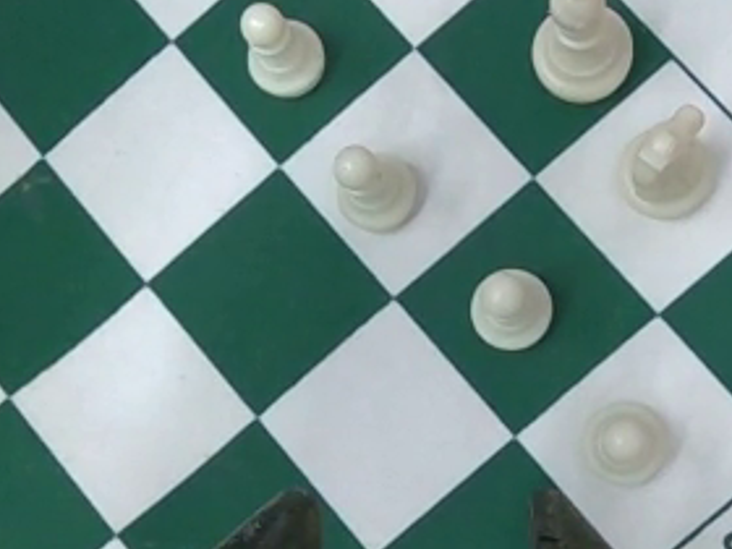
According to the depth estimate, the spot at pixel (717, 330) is 21.4 cm from the camera.
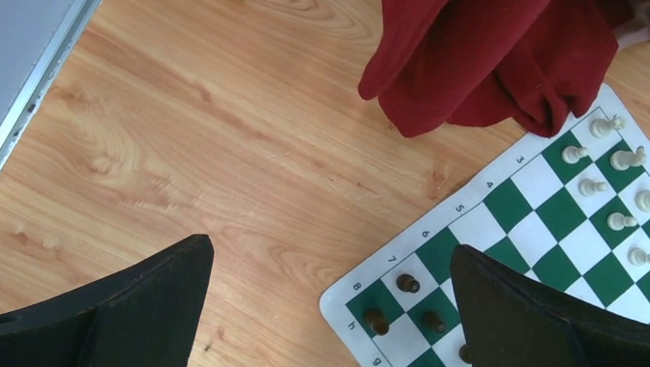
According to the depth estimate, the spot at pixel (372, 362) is 34.4 cm from the camera.
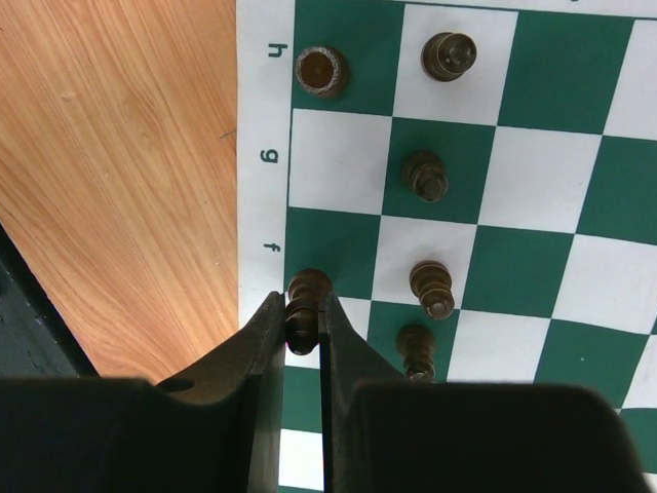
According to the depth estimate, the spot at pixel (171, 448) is 4.4 cm from the camera.
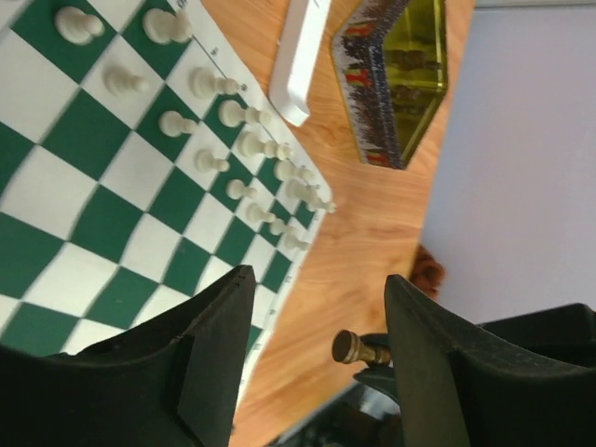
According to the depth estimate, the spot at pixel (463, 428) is 6.3 cm from the camera.
